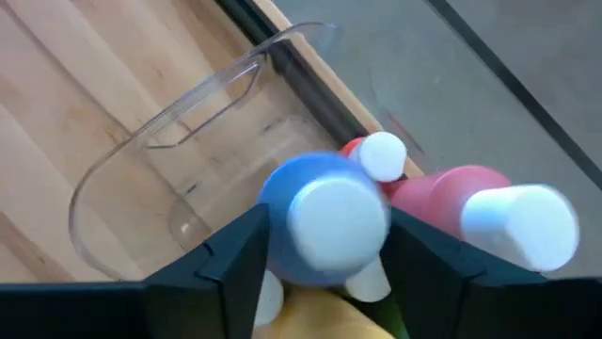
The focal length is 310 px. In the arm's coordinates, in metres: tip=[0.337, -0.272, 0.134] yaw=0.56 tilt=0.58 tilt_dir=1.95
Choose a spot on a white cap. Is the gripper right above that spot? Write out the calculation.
White cap: pixel (519, 224)
Going straight down, the gripper lands at: (328, 218)
Offset right in the image ≈ 0.056 m
Offset up in the image ≈ -0.002 m
Image right, in the arm's axes = (cos(yaw), sin(yaw)) = (cos(0.56), sin(0.56)) = (0.847, 0.531)
Image up, in the arm's axes = (-sin(yaw), cos(yaw)) = (-0.531, 0.847)
Move = offset right × image right + offset up × image up = 0.056 × (0.847, 0.531) + (-0.002) × (-0.531, 0.847) = (0.048, 0.028) m
New position = tip + move = (0.337, -0.272) + (0.048, 0.028) = (0.385, -0.244) m
Distance to move = √(0.048² + 0.028²) = 0.056 m
Lined up (within 0.02 m)? 0.056 ≥ 0.02, so no
